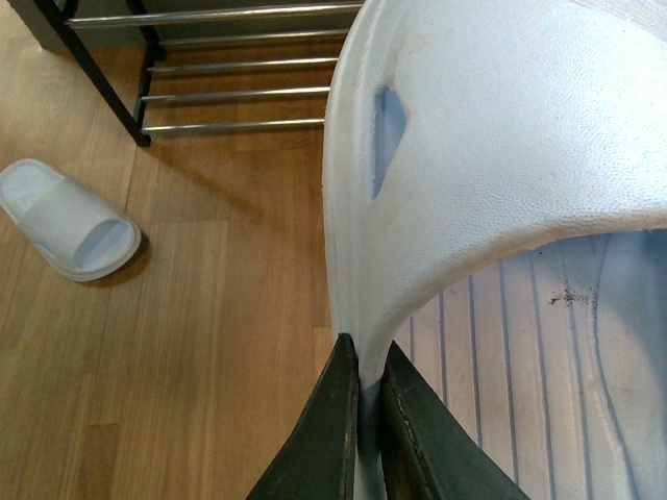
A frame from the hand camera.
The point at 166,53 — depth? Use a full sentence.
The scene depth at the point at 166,53 is 74.6 cm.
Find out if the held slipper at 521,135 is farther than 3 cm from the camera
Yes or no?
yes
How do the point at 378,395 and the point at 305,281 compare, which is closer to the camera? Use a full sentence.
For the point at 378,395 versus the point at 305,281, closer to the camera is the point at 378,395.
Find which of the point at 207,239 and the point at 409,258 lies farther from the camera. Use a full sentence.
Looking at the point at 207,239 and the point at 409,258, the one further back is the point at 207,239.
